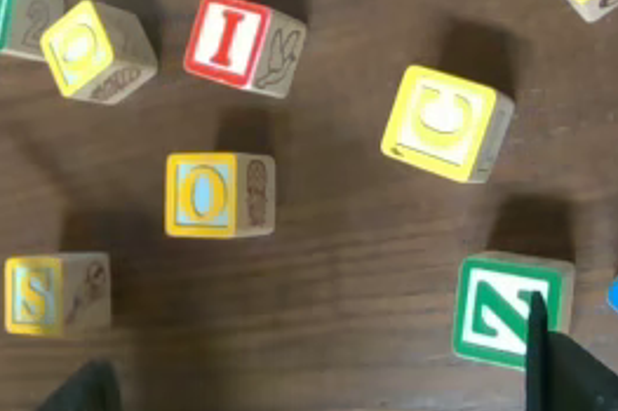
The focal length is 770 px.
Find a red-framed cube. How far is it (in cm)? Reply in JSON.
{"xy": [247, 41], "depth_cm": 27.0}
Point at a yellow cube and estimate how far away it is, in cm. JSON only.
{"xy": [449, 113], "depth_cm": 23.5}
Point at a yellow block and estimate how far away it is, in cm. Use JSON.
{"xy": [74, 41], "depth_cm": 30.3}
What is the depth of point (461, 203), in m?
0.262
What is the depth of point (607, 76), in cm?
24.5
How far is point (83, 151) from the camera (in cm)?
33.6
